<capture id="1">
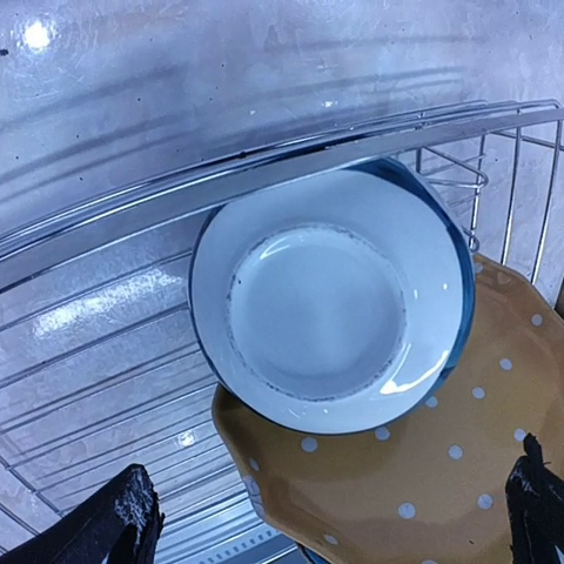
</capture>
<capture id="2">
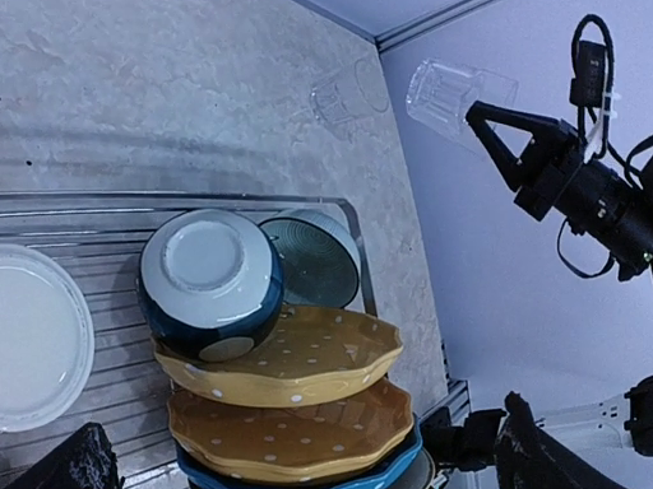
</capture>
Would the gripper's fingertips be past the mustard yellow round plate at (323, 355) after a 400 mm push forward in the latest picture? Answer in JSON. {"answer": true}
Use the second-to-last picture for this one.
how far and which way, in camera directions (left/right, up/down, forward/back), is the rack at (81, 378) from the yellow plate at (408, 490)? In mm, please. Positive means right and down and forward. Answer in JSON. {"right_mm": -182, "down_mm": -33, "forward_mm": 53}
